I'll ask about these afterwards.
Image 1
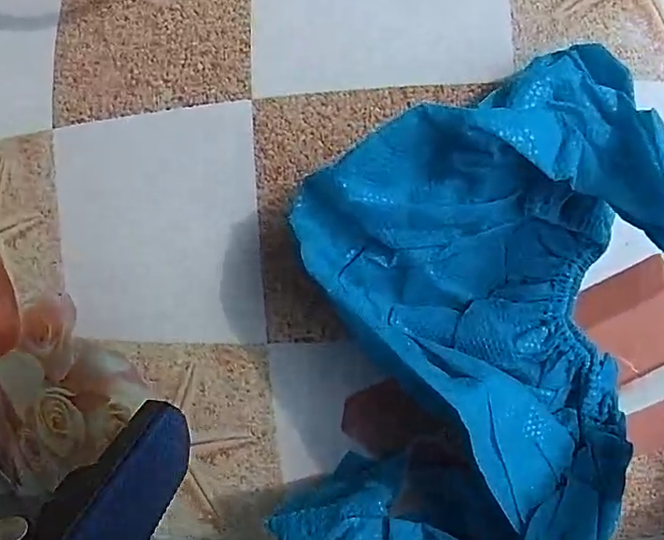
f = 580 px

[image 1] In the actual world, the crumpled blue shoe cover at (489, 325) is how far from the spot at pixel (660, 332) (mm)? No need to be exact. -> I get 47 mm.
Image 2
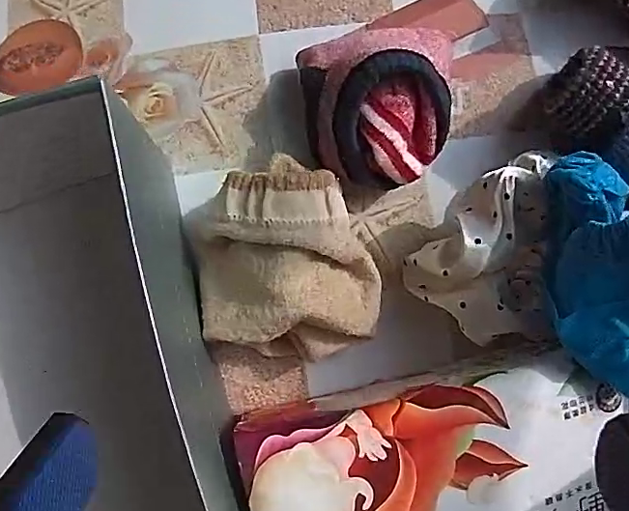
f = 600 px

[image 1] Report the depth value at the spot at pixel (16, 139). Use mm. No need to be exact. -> I'd estimate 160 mm.
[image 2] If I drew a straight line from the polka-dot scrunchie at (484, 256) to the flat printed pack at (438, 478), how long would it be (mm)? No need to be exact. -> The distance is about 82 mm.
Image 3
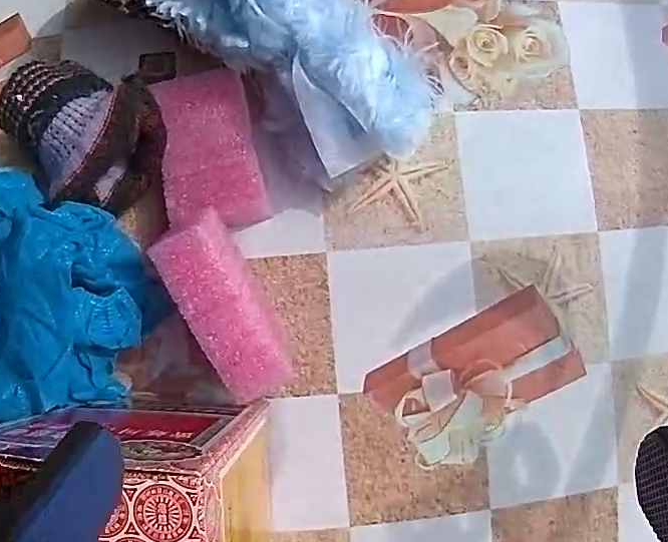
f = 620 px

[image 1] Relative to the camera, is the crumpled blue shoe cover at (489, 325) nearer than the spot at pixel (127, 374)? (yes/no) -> yes
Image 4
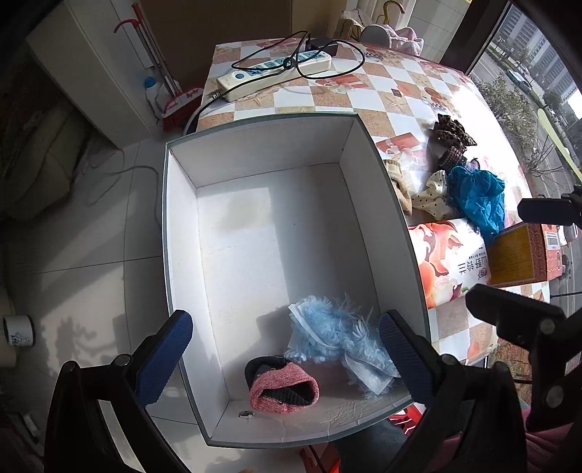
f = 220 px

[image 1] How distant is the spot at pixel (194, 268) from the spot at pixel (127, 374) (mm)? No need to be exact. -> Around 40 mm, point to point.
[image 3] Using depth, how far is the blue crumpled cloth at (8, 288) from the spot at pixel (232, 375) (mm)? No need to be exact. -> The distance is about 89 mm.
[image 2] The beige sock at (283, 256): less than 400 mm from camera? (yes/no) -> yes
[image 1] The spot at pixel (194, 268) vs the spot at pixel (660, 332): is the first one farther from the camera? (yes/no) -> yes
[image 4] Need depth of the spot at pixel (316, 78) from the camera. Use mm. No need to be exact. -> Looks like 294 mm.
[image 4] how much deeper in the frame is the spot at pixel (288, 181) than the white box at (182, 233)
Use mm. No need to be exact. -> Close to 75 mm.
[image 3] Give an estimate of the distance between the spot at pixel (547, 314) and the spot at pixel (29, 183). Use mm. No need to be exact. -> Roughly 235 mm in a straight line.
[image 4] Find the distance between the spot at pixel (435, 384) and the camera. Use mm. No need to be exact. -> Approximately 54 mm.
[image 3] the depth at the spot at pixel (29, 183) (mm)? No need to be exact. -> I'd estimate 226 mm.
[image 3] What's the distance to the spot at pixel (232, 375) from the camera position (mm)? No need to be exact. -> It's about 230 mm away.
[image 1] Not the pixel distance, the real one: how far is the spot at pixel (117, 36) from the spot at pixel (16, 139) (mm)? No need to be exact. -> 47 mm
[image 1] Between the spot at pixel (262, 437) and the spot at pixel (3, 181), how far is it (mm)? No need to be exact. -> Somewhere around 114 mm.
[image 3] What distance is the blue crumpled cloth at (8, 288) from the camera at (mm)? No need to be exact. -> 191 mm or so.
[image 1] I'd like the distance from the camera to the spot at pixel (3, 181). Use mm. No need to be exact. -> The spot at pixel (3, 181) sits about 163 mm away.
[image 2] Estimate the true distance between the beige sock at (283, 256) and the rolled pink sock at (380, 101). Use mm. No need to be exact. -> Straight line: 71 mm.
